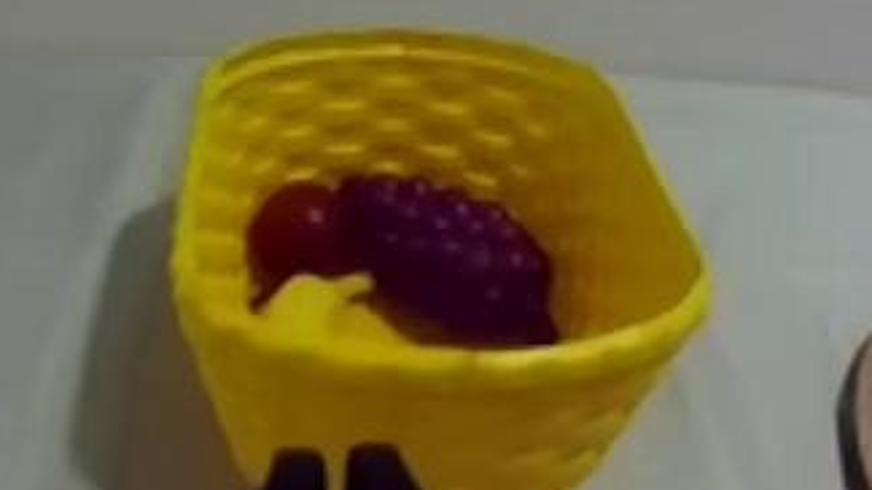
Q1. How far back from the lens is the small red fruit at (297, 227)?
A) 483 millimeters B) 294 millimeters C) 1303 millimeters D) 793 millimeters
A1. A) 483 millimeters

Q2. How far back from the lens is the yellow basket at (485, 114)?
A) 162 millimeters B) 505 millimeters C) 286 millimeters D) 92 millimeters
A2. B) 505 millimeters

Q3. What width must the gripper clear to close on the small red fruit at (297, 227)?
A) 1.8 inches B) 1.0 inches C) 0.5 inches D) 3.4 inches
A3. A) 1.8 inches

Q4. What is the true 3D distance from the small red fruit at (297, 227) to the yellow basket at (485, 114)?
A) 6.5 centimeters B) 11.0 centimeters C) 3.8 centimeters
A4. B) 11.0 centimeters

